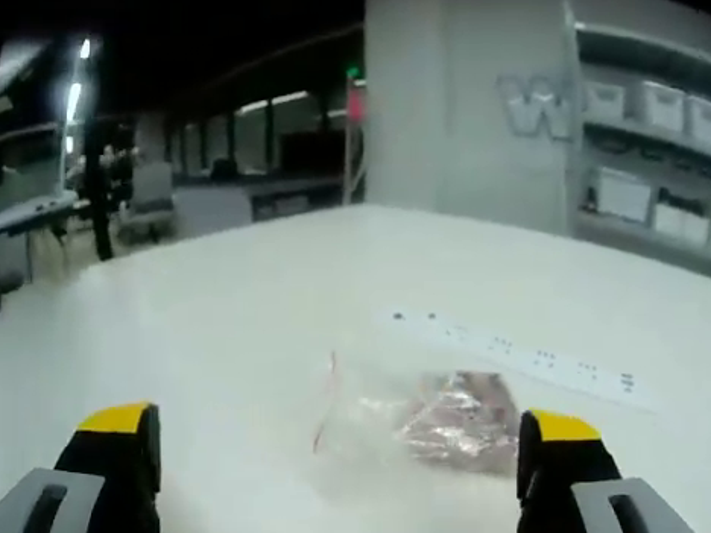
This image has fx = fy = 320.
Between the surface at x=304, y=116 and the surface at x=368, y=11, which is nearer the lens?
the surface at x=368, y=11
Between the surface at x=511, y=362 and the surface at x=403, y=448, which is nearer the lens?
the surface at x=403, y=448
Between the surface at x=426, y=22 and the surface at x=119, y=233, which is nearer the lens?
the surface at x=426, y=22
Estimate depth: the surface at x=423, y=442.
0.17 m
